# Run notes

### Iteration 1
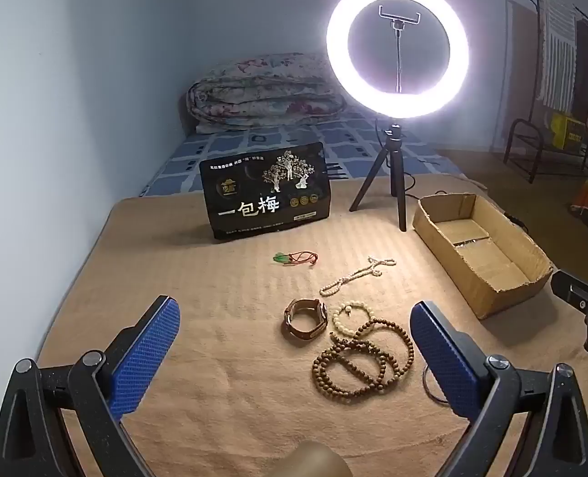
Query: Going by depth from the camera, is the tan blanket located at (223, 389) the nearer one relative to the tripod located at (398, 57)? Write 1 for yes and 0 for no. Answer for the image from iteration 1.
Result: 1

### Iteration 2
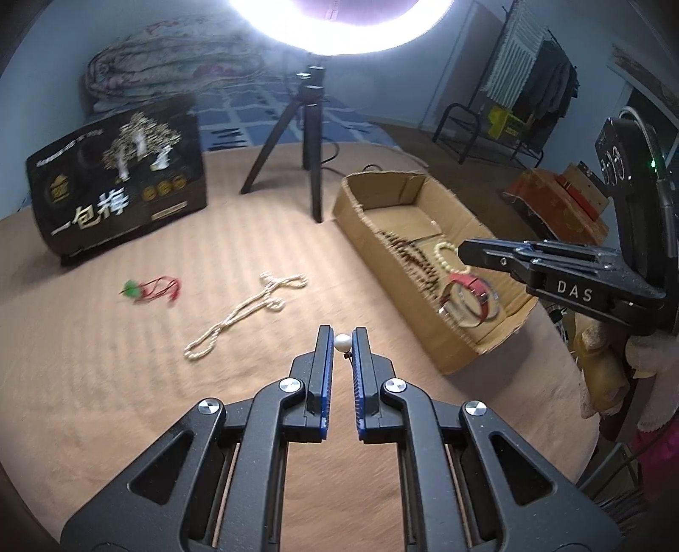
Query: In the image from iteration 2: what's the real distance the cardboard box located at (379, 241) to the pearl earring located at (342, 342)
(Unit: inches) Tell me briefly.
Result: Straight line: 6.6 inches.

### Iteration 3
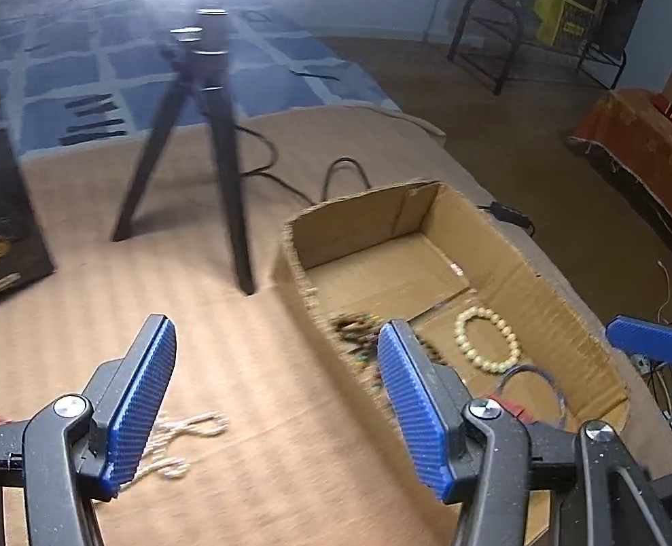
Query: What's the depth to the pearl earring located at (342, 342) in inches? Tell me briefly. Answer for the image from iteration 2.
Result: The camera is 4.4 inches from the pearl earring located at (342, 342).

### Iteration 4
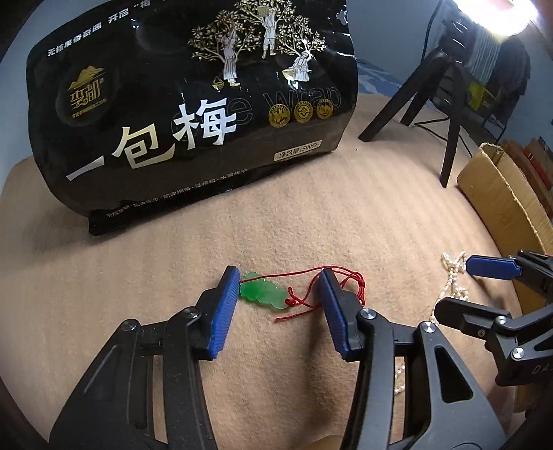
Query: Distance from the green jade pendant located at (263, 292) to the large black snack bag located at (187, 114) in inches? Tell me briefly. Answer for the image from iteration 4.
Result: My estimate is 4.3 inches.
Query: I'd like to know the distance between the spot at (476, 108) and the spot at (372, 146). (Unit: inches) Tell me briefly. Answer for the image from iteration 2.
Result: It's about 79.7 inches.

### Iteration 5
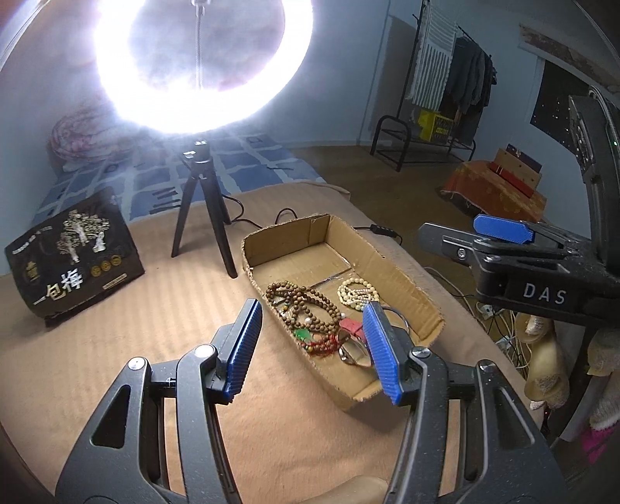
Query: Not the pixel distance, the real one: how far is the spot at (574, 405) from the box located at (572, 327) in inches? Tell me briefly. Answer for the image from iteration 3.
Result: They're about 2.6 inches apart.
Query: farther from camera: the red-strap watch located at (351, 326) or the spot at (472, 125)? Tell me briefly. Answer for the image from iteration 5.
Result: The spot at (472, 125), by depth.
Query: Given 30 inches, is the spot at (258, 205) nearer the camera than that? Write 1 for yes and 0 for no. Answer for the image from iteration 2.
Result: 1
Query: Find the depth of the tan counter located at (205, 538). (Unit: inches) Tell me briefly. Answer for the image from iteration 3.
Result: About 7.8 inches from the camera.
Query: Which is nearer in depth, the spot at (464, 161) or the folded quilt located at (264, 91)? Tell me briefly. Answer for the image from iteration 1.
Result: Should be the folded quilt located at (264, 91).
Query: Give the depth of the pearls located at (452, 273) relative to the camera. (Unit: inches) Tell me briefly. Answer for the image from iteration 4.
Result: 5.1 inches from the camera.
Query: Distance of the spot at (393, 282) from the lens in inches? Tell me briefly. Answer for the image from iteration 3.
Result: Roughly 13.6 inches.
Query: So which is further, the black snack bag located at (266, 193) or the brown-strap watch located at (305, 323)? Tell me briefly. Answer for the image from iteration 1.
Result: The black snack bag, it's more distant.
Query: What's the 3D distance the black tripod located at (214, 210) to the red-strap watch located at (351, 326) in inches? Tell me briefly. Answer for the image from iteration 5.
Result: Just about 9.3 inches.
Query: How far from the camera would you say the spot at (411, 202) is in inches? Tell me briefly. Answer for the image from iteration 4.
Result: 6.7 inches or so.
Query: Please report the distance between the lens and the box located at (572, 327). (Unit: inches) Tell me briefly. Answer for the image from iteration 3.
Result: Close to 11.5 inches.
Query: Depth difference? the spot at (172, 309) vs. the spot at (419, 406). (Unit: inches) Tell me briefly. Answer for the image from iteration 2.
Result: Something like 5.9 inches.
